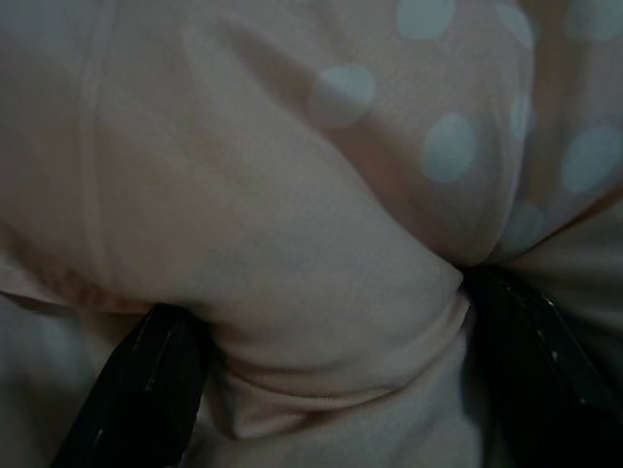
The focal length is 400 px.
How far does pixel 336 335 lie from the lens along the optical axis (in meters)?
0.07

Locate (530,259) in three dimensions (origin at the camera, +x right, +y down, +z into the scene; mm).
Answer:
(49, 6, 90)

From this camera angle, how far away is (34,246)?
0.08 metres

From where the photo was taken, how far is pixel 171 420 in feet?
0.24

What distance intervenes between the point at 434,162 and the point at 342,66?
0.02m

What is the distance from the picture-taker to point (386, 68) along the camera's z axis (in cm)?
6.8

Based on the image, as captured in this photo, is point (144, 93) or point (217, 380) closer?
point (144, 93)

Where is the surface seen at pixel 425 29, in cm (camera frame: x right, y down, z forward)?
(1.9, -3.4, 6.7)

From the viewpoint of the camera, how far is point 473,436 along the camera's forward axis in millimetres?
86

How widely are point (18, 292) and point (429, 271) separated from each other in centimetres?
9.2

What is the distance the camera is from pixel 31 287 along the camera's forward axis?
91 mm

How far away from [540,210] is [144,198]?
7.6 cm

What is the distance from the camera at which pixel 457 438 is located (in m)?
0.08

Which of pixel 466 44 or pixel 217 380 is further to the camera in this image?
pixel 217 380

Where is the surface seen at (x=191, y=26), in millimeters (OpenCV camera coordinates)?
(-20, -33, 64)

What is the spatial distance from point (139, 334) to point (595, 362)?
0.09 meters

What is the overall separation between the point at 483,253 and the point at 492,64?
40 millimetres

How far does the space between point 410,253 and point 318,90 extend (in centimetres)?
3.6

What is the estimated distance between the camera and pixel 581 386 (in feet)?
0.21

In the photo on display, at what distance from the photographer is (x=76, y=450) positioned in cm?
6.2
